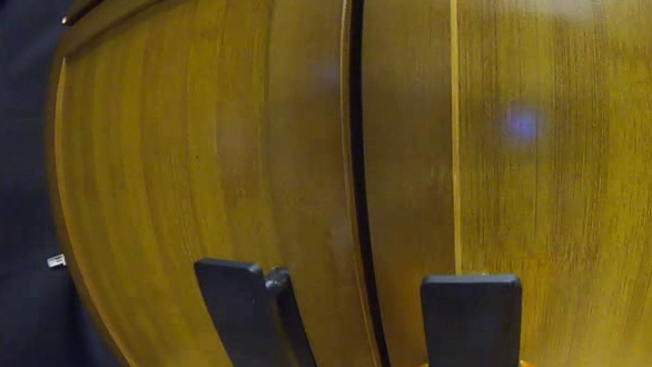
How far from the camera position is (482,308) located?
84mm

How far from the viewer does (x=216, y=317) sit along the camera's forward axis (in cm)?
12.7

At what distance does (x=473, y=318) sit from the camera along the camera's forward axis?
8.5cm

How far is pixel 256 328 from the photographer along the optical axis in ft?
0.397

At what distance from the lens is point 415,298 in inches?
4.95

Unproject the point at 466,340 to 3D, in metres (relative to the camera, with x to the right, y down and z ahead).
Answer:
(0.037, 0.051, 0.086)

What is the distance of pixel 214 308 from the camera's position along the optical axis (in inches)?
4.97

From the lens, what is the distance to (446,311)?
8.8cm

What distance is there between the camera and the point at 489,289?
0.083 metres

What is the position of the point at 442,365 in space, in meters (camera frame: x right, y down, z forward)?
(0.030, 0.061, 0.089)

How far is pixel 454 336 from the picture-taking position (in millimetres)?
87
